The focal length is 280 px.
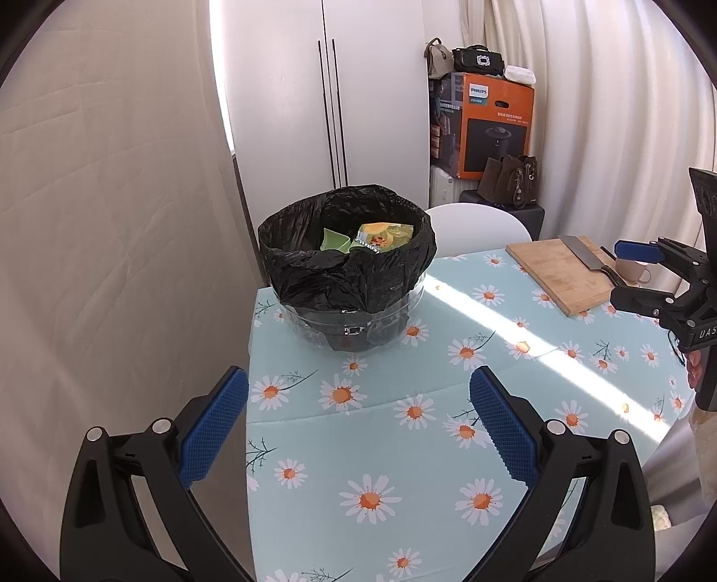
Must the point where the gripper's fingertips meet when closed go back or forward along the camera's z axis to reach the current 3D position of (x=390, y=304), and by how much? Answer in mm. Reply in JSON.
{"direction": "forward", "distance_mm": 206}

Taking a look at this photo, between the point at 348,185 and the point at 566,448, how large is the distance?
1.437 meters

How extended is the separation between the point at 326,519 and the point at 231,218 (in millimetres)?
1048

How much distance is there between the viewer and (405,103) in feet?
3.701

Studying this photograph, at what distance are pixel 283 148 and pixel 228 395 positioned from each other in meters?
1.341

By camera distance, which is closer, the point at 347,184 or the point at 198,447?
the point at 198,447

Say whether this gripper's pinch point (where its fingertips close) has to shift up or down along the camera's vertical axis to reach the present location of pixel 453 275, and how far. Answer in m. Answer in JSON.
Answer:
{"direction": "up", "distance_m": 0.068}

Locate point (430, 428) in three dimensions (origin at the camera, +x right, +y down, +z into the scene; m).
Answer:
(0.094, 0.177, 0.316)

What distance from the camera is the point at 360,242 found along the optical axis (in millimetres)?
418

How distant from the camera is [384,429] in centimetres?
32.2

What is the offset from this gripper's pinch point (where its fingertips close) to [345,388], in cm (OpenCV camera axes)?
(-1.7, 10.4, 24.5)

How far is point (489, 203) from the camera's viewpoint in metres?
1.083

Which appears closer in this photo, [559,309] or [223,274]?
[559,309]

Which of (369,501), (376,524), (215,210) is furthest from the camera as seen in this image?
(215,210)

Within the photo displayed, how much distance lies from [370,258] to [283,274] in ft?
0.323

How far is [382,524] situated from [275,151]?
1401 millimetres

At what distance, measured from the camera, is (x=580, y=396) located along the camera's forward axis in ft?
0.995

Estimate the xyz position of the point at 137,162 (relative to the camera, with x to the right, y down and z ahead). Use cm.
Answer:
(-46.3, -27.0, 39.4)

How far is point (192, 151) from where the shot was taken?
67.0 centimetres

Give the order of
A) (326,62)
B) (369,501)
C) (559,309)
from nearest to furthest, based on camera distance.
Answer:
(369,501) < (559,309) < (326,62)

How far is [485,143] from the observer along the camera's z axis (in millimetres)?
1053

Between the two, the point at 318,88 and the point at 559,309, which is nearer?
the point at 559,309

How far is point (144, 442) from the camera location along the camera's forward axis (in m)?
0.053

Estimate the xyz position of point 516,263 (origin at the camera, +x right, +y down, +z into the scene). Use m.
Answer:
(0.374, -0.065, 0.576)

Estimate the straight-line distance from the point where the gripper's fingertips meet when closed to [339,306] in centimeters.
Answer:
17.7

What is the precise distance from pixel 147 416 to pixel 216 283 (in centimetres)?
52.8

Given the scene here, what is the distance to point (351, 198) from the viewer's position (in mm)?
471
